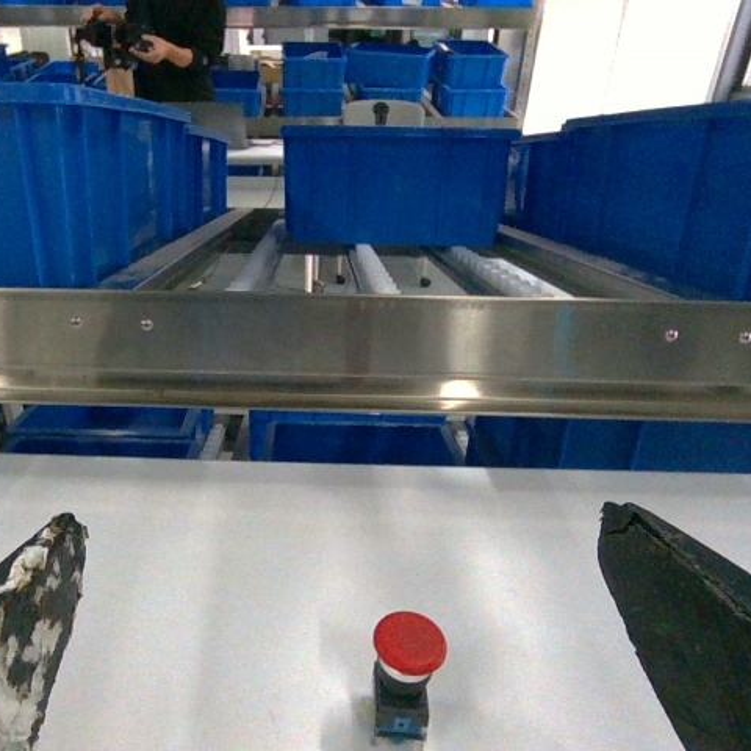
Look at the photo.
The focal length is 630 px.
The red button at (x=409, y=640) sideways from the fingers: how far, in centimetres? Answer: Right by 5.4 centimetres.
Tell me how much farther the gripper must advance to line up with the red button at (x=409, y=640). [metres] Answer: Around 0.141 metres.
